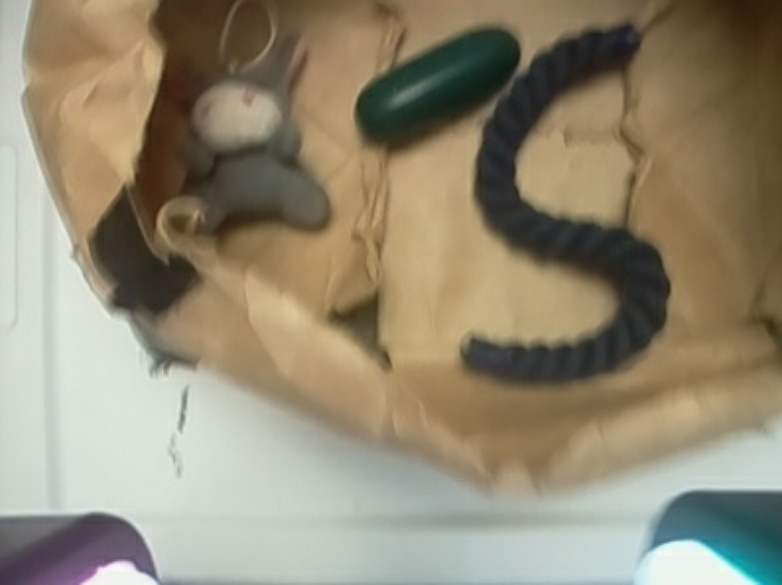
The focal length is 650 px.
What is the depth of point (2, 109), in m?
0.274
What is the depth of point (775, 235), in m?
0.251
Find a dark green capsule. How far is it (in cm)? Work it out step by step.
Pixel: (454, 77)
Endpoints: (359, 124), (519, 44)
Size in pixels = √((519 − 359)² + (124 − 44)²) = 179 px
True size ≈ 7.0 cm
Distance = focal length × true size ÷ size in pixels = 650 × 7.0 ÷ 179 = 25.4 cm
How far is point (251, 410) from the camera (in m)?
0.266
